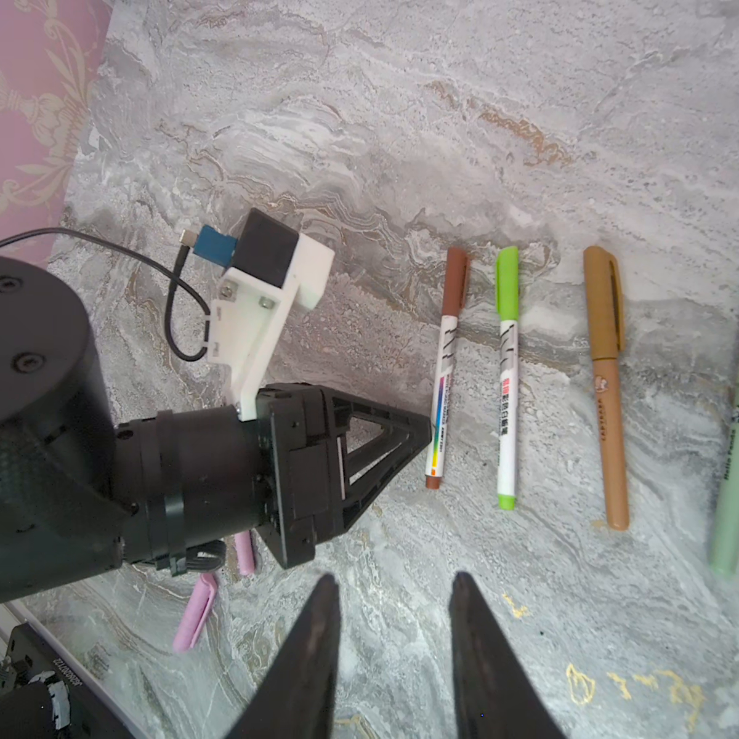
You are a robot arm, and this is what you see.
Which direction, left or right, aligns the end effector with the green cap at column 509, row 257? Answer: right
Please say distance from gripper finger tip until the pink cap at column 197, row 611. Use cm. A rough figure will do. Answer: 30 centimetres
Distance and direction, both horizontal and vertical, from the gripper's aim to the brown pen cap at column 604, row 286, in cm? A rough figure will do. Answer: 11 centimetres to the right, 2 centimetres up
How far ahead of the fingertips is the green cap at column 509, row 257, measured along the gripper's pointing direction, in cm? A rough figure will do. Answer: 18 centimetres
